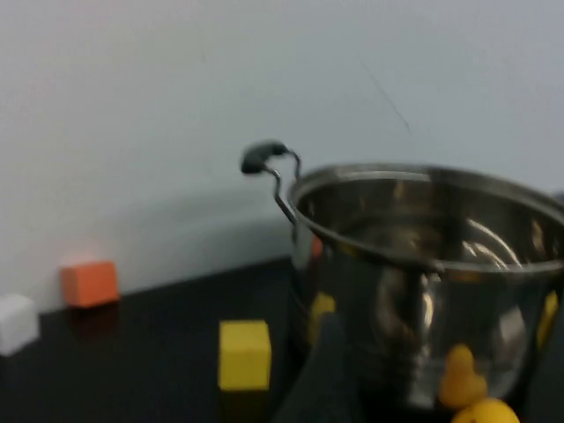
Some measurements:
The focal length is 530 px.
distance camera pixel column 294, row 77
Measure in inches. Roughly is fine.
about 22 inches
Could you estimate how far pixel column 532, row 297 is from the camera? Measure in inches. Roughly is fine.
about 14 inches
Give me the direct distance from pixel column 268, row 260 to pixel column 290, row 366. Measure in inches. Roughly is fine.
about 8 inches
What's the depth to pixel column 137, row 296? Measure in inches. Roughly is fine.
about 21 inches
